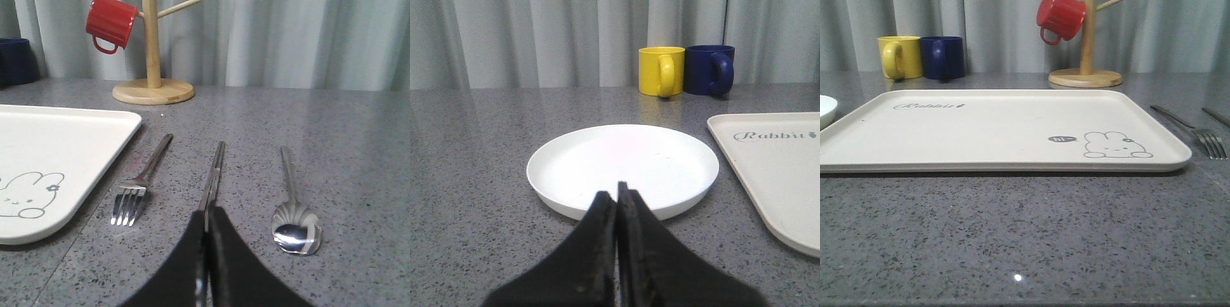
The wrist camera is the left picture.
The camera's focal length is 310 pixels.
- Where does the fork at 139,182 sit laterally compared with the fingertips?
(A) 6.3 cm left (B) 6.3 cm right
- (A) 6.3 cm left
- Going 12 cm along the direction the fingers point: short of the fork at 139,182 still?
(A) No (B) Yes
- (B) Yes
